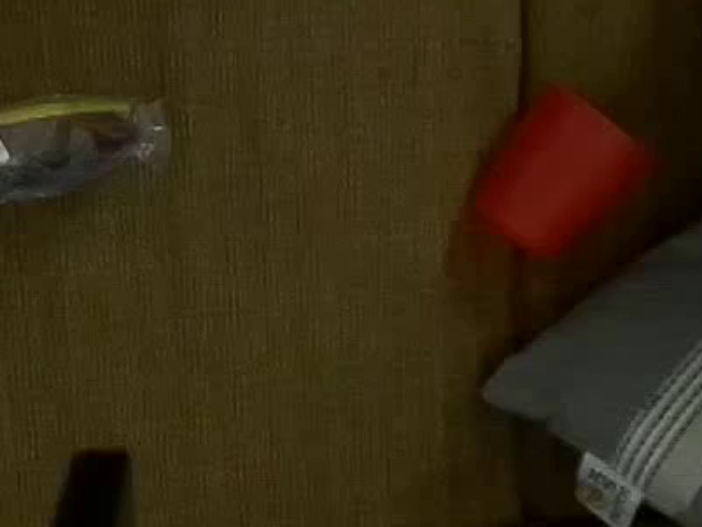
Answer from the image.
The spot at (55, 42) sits 664 millimeters from the camera.
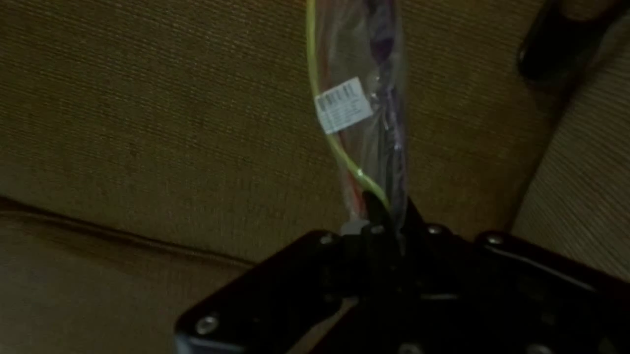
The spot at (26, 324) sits 485 millimeters from the camera.
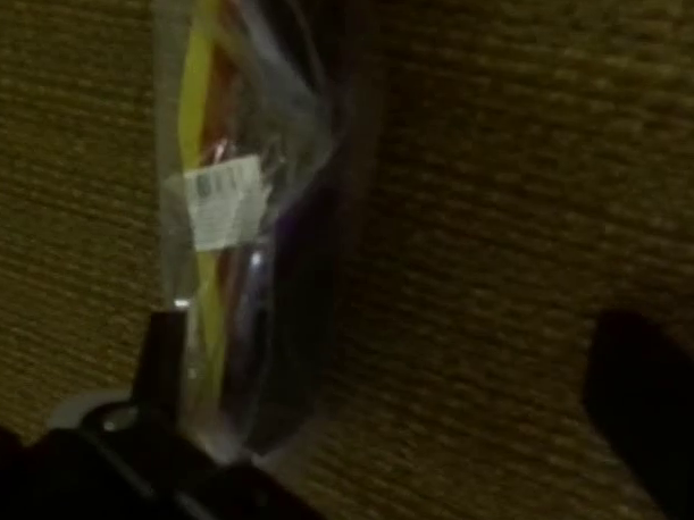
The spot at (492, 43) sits 167 millimeters from the camera.
